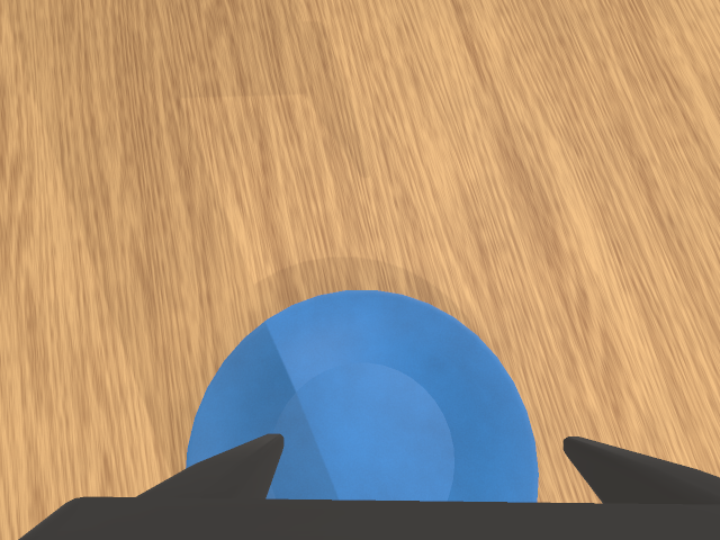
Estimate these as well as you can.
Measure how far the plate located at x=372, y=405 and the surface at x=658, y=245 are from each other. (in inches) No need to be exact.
approx 8 in

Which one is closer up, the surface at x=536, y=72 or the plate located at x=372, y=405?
The plate located at x=372, y=405 is the nearer one.

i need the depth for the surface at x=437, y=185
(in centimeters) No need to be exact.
That's 31 cm.

